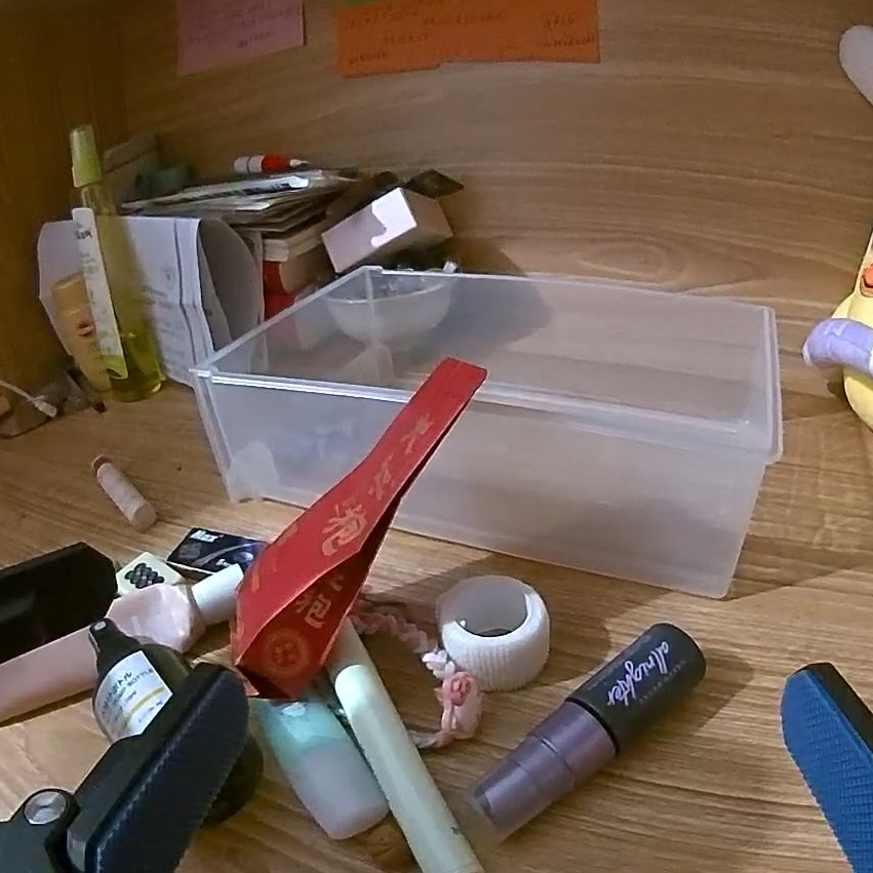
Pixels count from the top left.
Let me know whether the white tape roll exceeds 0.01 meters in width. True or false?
True.
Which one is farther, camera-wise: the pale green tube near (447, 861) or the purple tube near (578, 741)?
That's the purple tube.
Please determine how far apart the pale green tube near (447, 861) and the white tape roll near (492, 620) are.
About 0.092 meters, straight-line.
